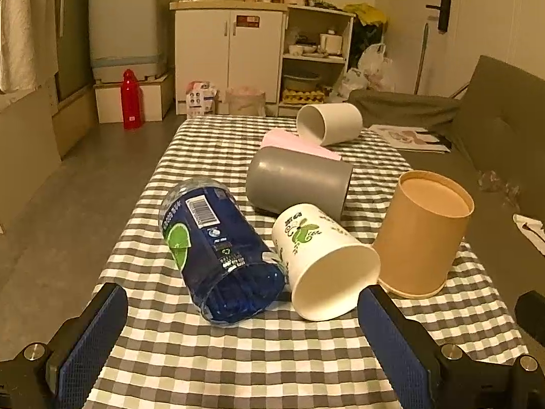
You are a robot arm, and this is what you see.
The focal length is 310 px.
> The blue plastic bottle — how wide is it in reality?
The width of the blue plastic bottle is 2.4 in.
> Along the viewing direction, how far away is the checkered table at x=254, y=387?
The checkered table is at a depth of 7.0 in.
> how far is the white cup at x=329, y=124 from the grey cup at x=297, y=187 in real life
The grey cup at x=297, y=187 and the white cup at x=329, y=124 are 8.6 in apart.
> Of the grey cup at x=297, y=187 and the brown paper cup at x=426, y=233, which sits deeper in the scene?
Comparing the brown paper cup at x=426, y=233 and the grey cup at x=297, y=187, the more distant object is the grey cup.
